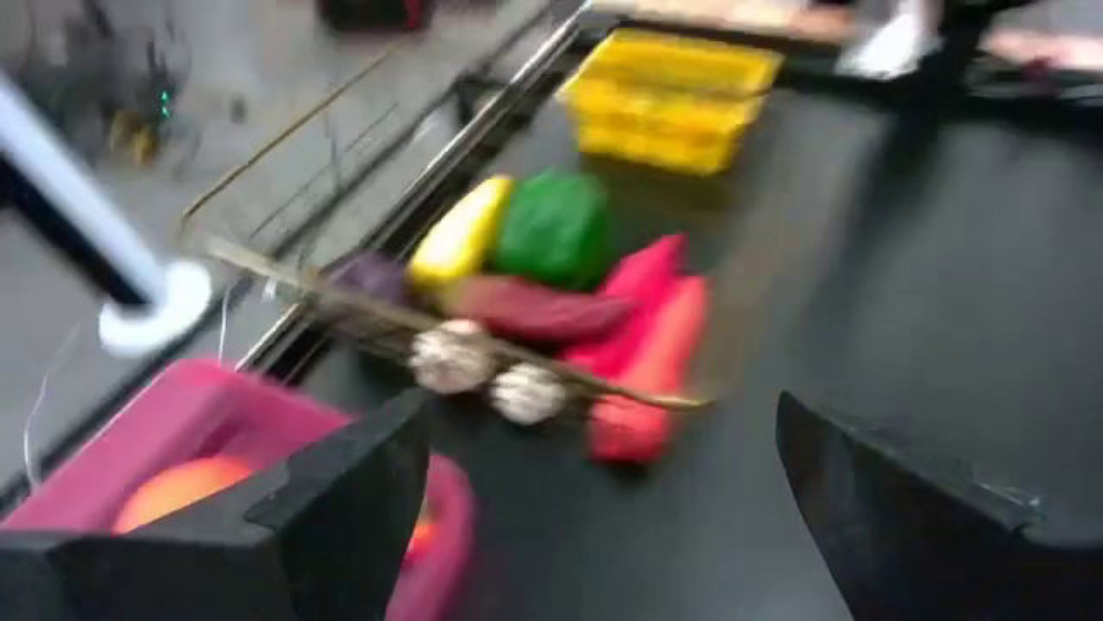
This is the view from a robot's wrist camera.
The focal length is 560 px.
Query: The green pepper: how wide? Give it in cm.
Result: approx. 6.7 cm
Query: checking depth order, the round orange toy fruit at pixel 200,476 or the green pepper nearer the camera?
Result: the round orange toy fruit
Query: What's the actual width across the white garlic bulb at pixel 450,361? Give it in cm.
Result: approx. 4.3 cm
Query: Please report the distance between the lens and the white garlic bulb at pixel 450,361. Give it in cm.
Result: approx. 32.3 cm
